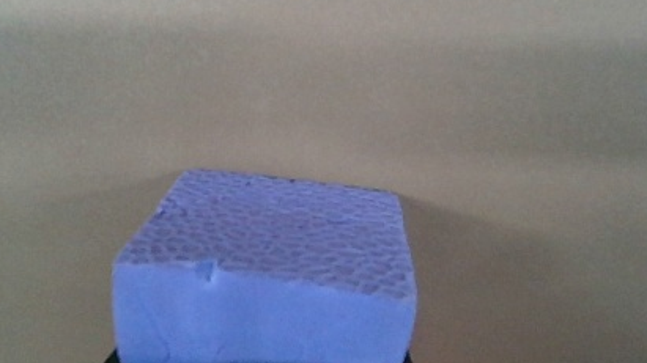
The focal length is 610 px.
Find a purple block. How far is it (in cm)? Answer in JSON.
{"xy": [265, 289], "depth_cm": 11.4}
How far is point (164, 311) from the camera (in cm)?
11.6
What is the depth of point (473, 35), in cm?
15.4
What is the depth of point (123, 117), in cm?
16.5
